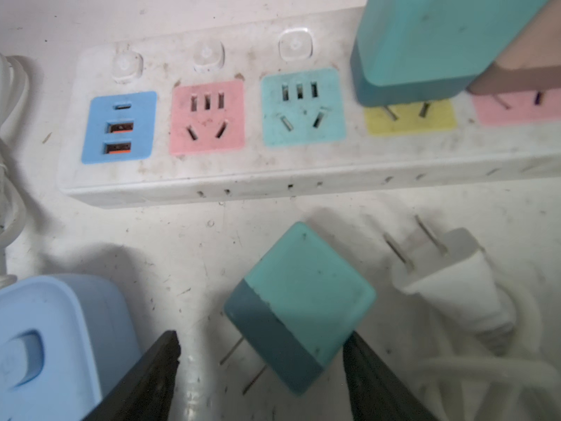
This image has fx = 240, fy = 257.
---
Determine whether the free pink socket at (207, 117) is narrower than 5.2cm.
Yes
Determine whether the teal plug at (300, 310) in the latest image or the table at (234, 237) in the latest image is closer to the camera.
The teal plug sits closer.
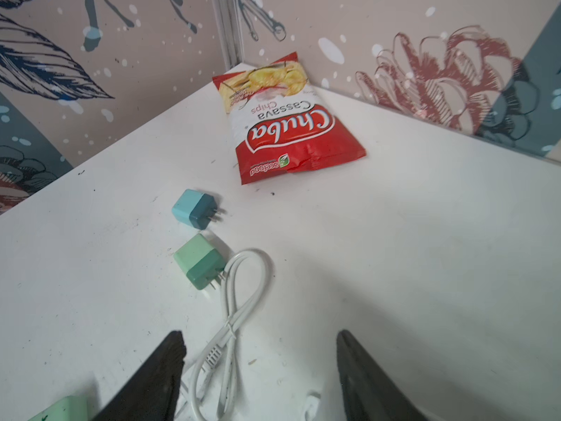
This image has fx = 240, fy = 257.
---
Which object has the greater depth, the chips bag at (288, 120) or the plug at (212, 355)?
The more distant is the chips bag.
